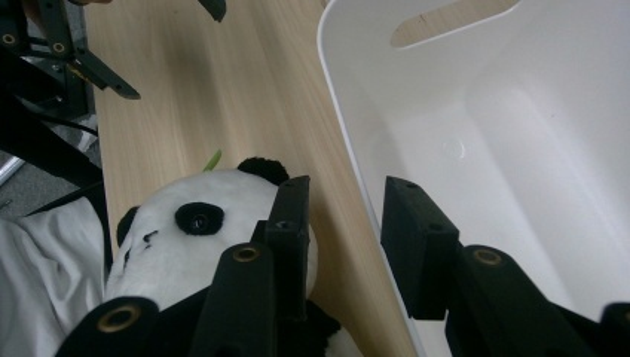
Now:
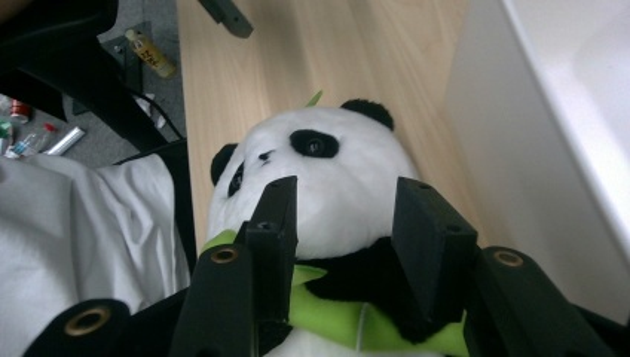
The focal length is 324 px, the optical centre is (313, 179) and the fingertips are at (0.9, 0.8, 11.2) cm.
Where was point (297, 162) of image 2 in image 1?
[178, 245]
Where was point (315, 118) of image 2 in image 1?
[205, 189]
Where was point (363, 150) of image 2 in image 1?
[246, 222]
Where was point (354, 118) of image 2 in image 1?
[244, 184]
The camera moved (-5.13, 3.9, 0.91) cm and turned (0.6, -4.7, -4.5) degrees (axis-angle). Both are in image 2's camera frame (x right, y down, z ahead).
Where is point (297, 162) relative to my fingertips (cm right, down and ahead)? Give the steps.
Match in image 1: (178, 245)
Lens distortion: small
Corrected for the turn = (178, 245) rotated by (-0.6, 4.7, 4.5) degrees = (203, 237)
Disparity in x = 203 - 297 = -94 px
Pixels from centre = 203 - 313 = -110 px
Depth = (focal length * move right - pixels from centre * move ahead) / disparity = (324 * (-5.13) - (-110) * 0.91) / (-94) = (-1662.12 - (-100.1)) / (-94) = -1562.02 / (-94) = 16.6 cm
Right of the camera = (x - centre x) * depth / focal length = (297 - 313) * 16.6 / 324 = -0.8 cm
Down from the camera = (y - centre y) * depth / focal length = (162 - 179) * 16.6 / 324 = -0.9 cm
From the fingertips = (right, down, depth) - fingertips = (-0.8, -0.9, 16.6) - (0.9, 0.8, 11.2) = (-1.7, -1.7, 5.4) cm
Is that point where the fingertips would close? no
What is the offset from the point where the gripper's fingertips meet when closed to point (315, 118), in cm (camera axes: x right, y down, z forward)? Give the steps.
Match in image 1: (205, 189)
Lens distortion: small
Corrected for the turn = (205, 189) rotated by (-0.6, 4.7, 4.5) degrees = (233, 185)
Disparity in x = 233 - 315 = -82 px
Pixels from centre = 233 - 313 = -80 px
Depth = (focal length * move right - pixels from centre * move ahead) / disparity = (324 * (-5.13) - (-80) * 0.91) / (-82) = (-1662.12 - (-72.8)) / (-82) = -1589.32 / (-82) = 19.4 cm
Right of the camera = (x - centre x) * depth / focal length = (315 - 313) * 19.4 / 324 = 0.1 cm
Down from the camera = (y - centre y) * depth / focal length = (118 - 179) * 19.4 / 324 = -3.7 cm
From the fingertips = (right, down, depth) - fingertips = (0.1, -3.7, 19.4) - (0.9, 0.8, 11.2) = (-0.8, -4.5, 8.2) cm
Is that point where the fingertips would close? no
